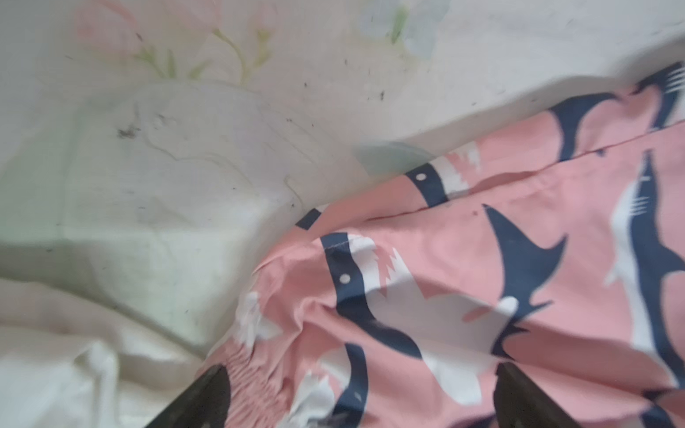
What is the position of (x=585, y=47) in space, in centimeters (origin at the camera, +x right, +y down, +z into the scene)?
(12.4, -7.9, 14.3)

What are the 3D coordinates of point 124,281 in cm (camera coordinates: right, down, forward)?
(-10.0, 2.9, 14.6)

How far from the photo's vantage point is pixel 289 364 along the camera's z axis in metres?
0.13

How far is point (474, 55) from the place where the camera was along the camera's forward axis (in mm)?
142

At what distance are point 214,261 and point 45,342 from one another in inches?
2.38

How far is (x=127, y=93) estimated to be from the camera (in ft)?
0.46

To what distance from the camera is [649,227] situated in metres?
0.15

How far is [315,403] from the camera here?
0.436 ft

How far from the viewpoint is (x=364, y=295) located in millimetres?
141

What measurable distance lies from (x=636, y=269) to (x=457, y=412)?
12.5 centimetres

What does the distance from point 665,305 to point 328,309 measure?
7.49 inches

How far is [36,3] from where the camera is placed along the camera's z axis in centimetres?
13.4

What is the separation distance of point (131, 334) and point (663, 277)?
0.909 ft

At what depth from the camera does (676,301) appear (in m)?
0.15

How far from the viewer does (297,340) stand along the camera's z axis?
13.3cm

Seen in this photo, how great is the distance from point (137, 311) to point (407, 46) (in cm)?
17.3

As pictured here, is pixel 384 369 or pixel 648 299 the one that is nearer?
pixel 384 369

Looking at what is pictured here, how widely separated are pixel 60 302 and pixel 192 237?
0.06m

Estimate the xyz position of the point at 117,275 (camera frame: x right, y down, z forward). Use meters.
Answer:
(-0.103, 0.026, 0.146)
